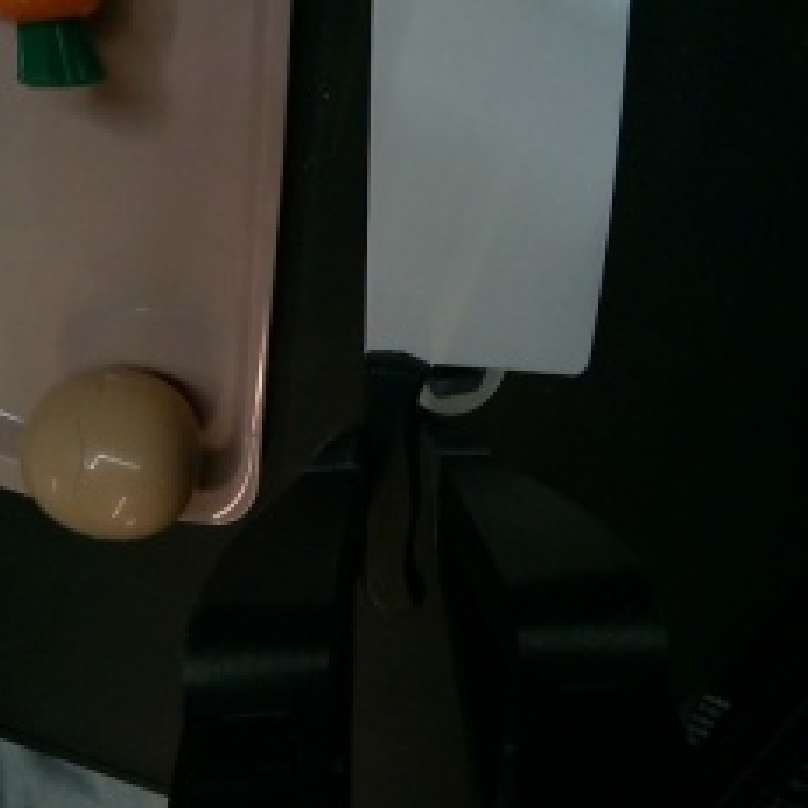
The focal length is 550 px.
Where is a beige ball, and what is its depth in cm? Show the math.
Position in the image: (113, 452)
Opposite edges: (22, 454), (197, 454)
Size in pixels = 197 − 22 = 175 px
Real size ≈ 5.2 cm
Depth = focal length × real size ÷ size in pixels = 550 × 5.2 ÷ 175 = 16.3 cm
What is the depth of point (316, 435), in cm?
19.1
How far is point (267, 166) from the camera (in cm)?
15.5
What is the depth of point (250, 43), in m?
0.146
